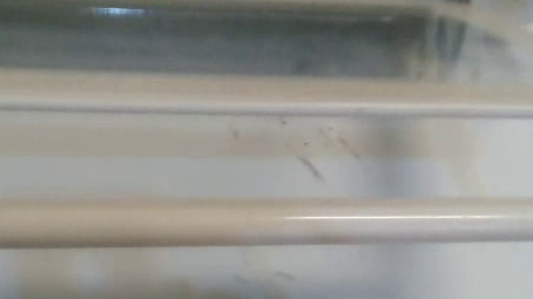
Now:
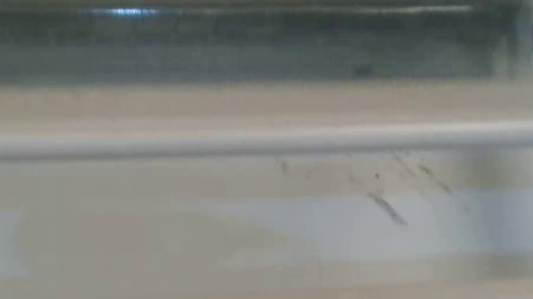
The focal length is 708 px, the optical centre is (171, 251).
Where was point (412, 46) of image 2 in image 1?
[343, 47]
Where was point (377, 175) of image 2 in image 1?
[306, 144]
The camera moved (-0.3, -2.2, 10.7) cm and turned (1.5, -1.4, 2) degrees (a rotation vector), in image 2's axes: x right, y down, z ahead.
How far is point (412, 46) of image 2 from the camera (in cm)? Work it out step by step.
In image 1: (343, 47)
Lens distortion: small
Without the rotation = (343, 47) rotated by (-1.5, 1.4, -2) degrees = (353, 60)
Disparity in x = 353 - 412 = -59 px
Pixels from centre = 353 - 171 = 182 px
Depth = (focal length · move right - pixels from centre · move ahead) / disparity = (708 · (-0.3) - 182 · 10.7) / (-59) = (-212.4 - 1947.4) / (-59) = -2159.8 / (-59) = 36.6 cm
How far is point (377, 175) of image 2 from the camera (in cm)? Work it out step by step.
In image 1: (306, 144)
Lens distortion: small
Without the rotation = (306, 144) rotated by (-1.5, 1.4, -2) degrees = (320, 157)
Disparity in x = 320 - 377 = -57 px
Pixels from centre = 320 - 171 = 149 px
Depth = (focal length · move right - pixels from centre · move ahead) / disparity = (708 · (-0.3) - 149 · 10.7) / (-57) = (-212.4 - 1594.3) / (-57) = -1806.7 / (-57) = 31.7 cm
